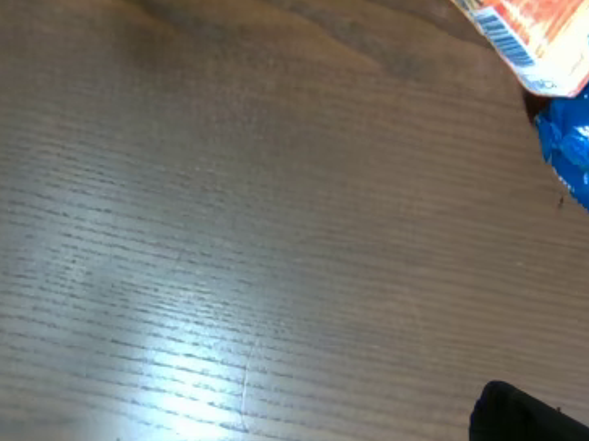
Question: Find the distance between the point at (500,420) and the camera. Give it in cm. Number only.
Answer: 9

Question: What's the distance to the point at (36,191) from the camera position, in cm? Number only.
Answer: 20

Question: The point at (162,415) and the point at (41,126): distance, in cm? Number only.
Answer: 15

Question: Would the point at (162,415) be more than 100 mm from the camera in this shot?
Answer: Yes

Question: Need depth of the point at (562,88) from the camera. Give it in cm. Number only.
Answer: 21

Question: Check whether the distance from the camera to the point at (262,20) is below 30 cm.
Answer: Yes

